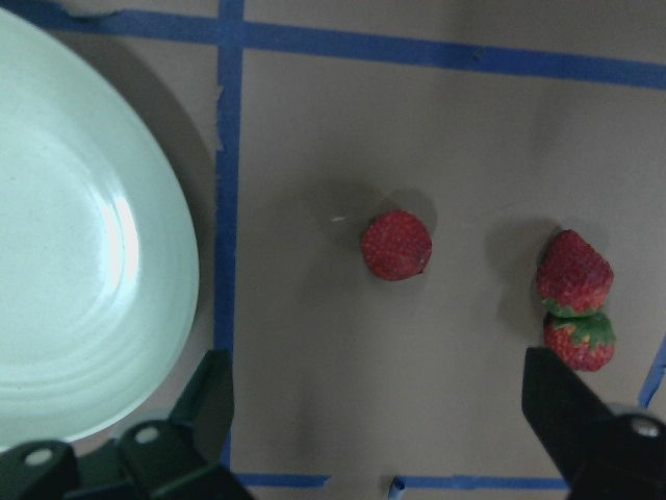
In the photo, the plate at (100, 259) is found to the left of the gripper.
In the gripper's forward direction, the gap from the tips to the plate measures 57 mm.
Looking through the wrist camera, the vertical separation between the gripper's forward line and the plate is 22 mm up.
